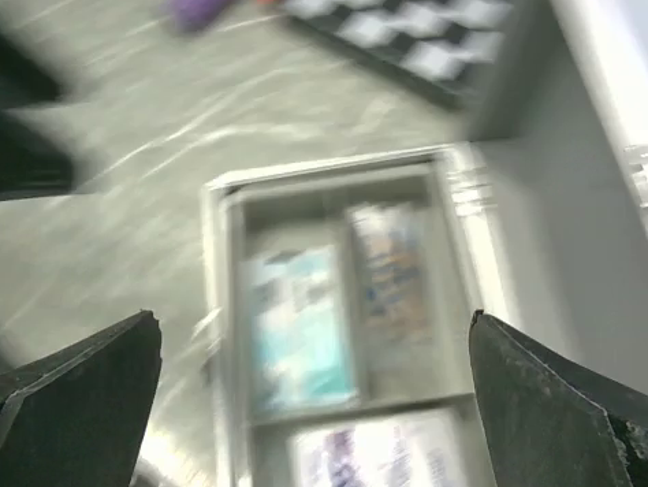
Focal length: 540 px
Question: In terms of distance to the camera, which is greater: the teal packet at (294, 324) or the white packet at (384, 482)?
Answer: the teal packet

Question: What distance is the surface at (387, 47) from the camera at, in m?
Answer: 0.509 m

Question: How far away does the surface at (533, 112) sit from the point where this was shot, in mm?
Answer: 306 mm

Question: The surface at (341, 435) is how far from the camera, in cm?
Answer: 29.8 cm

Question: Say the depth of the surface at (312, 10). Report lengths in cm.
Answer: 53.5 cm

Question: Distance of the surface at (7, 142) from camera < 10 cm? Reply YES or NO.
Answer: NO

